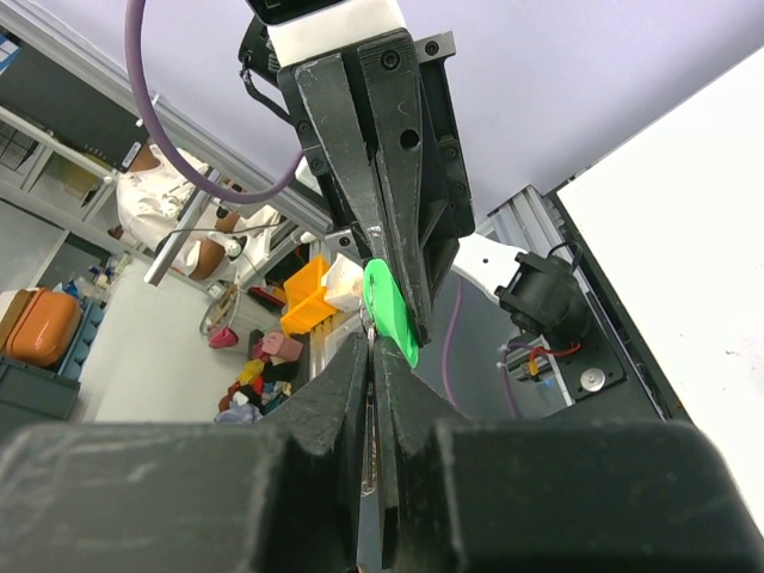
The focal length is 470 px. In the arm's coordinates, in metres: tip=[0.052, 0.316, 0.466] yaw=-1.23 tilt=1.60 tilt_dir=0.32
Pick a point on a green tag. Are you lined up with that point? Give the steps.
Green tag: pixel (383, 297)
Spot straight below the gripper: (758, 571)
Error right in the image: about 0.003 m
Error up in the image: about 0.020 m
Image right, in the arm's axes = (cos(yaw), sin(yaw)) = (cos(-1.23), sin(-1.23)) = (0.334, -0.942)
Image up, in the arm's axes = (-sin(yaw), cos(yaw)) = (0.942, 0.334)
Move = error right * image right + error up * image up = 0.003 * (0.334, -0.942) + 0.020 * (0.942, 0.334) = (0.020, 0.004) m
New position = tip + move = (0.052, 0.316) + (0.020, 0.004) = (0.072, 0.320) m
Distance to move = sqrt(0.020^2 + 0.004^2) = 0.02040 m
Lined up (within 0.02 m)? 0.02040 >= 0.02, so no
